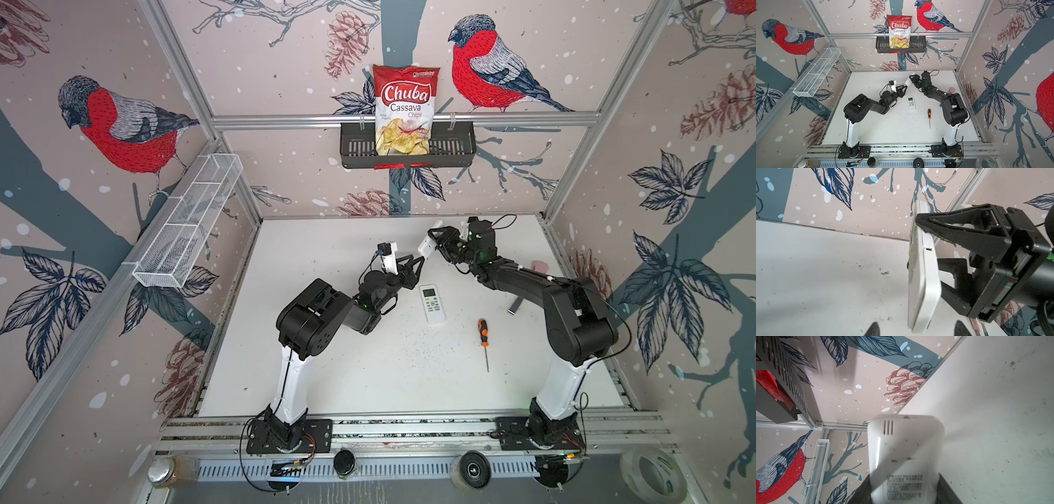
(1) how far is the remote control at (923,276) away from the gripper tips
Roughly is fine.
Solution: About 3 centimetres
